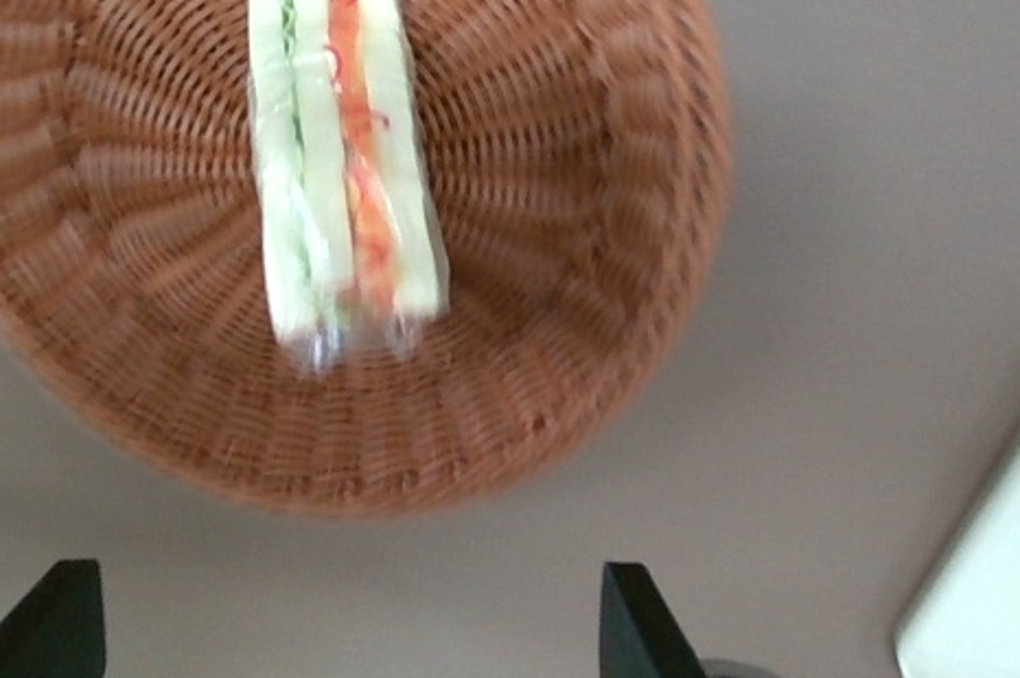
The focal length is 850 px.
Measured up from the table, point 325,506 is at 5.4 cm.
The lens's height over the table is 34.9 cm.
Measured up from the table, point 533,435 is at 4.8 cm.
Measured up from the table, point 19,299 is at 4.6 cm.
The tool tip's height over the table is 21.9 cm.
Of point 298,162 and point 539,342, point 298,162 is higher.
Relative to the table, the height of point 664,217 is 4.4 cm.
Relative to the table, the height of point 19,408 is 0.0 cm.
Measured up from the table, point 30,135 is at 2.3 cm.
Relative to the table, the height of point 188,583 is 0.0 cm.
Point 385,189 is 10.5 cm above the table.
